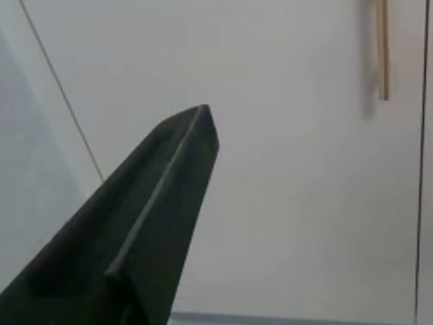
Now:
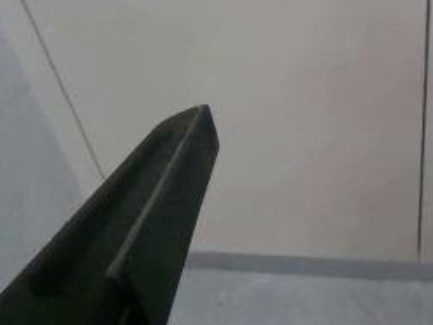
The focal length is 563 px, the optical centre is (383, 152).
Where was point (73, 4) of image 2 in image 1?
[118, 127]
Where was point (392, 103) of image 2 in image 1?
[391, 205]
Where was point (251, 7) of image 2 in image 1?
[271, 134]
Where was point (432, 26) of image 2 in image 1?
[425, 150]
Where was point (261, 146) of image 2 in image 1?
[277, 235]
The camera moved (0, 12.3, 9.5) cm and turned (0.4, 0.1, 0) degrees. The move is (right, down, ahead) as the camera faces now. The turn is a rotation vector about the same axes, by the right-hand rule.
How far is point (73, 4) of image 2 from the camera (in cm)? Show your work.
Same point in image 1: (118, 127)
Lens distortion: too large to triangulate
Depth by eye ≈ 54.9 cm
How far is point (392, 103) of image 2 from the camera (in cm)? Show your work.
Same point in image 1: (391, 205)
Lens distortion: small
Corrected for the turn = (391, 205) rotated by (-0.4, -0.1, 0) degrees = (390, 209)
Disparity in y = 209 - 103 = 106 px
Pixels from centre = 209 - 152 = 57 px
Depth = (focal length · move down - pixels from centre · move ahead) / disparity = (563 · 12.3 - 57 · 9.5) / 106 = (6924.9 - 541.5) / 106 = 6383.4 / 106 = 60.2 cm
